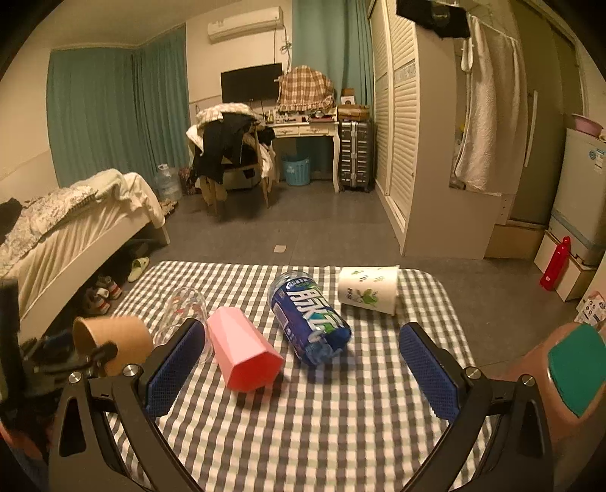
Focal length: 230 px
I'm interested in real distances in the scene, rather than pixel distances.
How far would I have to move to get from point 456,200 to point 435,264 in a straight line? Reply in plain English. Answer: roughly 0.40 m
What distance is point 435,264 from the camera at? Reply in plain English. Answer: 1.23 m, roughly.
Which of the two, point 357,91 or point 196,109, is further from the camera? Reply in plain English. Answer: Point 196,109, it's more distant.
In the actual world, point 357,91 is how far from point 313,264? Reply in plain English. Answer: Close to 2.01 m.
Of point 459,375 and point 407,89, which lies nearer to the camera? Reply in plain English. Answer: That would be point 459,375.
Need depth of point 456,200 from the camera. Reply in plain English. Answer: 1.04 m or so.
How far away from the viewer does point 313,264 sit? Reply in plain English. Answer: 1.30 m.
